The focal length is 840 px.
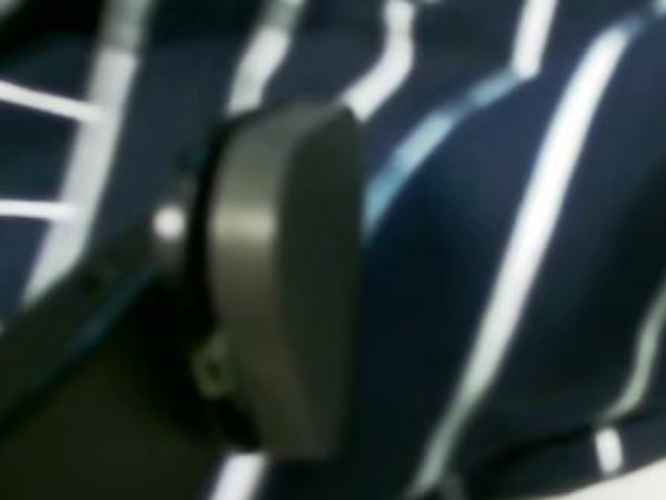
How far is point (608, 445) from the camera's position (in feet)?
0.476

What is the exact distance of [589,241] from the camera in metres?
0.147

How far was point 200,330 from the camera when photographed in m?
0.091

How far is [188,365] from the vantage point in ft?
0.301

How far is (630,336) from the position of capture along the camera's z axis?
146 mm

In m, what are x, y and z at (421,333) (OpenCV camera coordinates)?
(0.017, 0.015, 0.154)

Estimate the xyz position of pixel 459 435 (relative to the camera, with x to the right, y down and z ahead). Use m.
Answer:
(0.023, 0.033, 0.149)

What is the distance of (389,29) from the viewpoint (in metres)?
0.177

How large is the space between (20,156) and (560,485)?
130mm

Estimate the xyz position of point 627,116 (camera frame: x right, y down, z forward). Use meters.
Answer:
(0.055, -0.025, 0.149)

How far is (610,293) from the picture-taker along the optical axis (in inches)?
5.76

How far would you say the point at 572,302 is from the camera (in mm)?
147

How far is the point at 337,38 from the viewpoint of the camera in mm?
179
